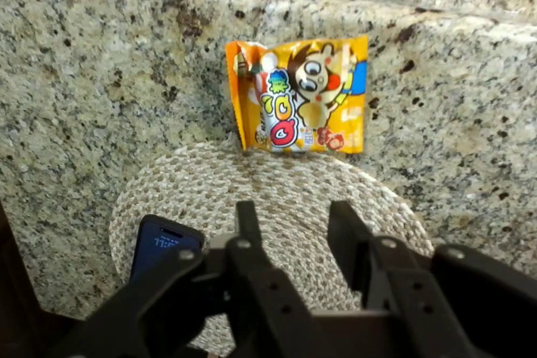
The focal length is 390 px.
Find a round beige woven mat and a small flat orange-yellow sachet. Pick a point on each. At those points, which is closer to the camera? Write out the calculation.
Round beige woven mat: pixel (196, 180), depth ≈ 40.2 cm
Small flat orange-yellow sachet: pixel (301, 98), depth ≈ 30.6 cm
Compare the depths: 30.6 < 40.2
Closer to the camera: small flat orange-yellow sachet
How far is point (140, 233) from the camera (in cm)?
44.7
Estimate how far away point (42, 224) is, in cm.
49.4
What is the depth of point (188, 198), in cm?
41.7
